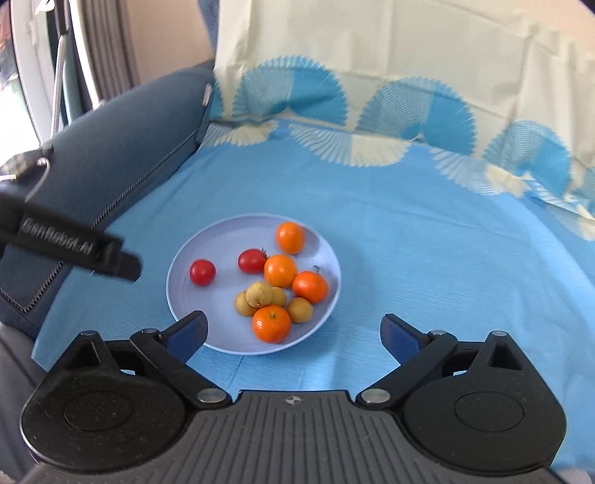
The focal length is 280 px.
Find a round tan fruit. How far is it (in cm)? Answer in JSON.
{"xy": [242, 306], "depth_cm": 27.7}
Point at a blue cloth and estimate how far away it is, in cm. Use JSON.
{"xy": [428, 251], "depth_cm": 35.3}
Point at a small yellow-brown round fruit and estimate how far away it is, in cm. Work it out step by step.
Position in the image: (300, 309)
Opposite edges: (295, 298), (305, 321)
Size in pixels = √((305 - 295)² + (321 - 298)²) = 25 px
Real size ≈ 2.6 cm
Depth = focal length × real size / size in pixels = 280 × 2.6 / 25 = 29.1 cm
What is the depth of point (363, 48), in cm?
44.5
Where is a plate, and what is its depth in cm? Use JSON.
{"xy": [219, 242], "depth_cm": 35.0}
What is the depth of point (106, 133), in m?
0.348
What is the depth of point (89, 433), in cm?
3.5
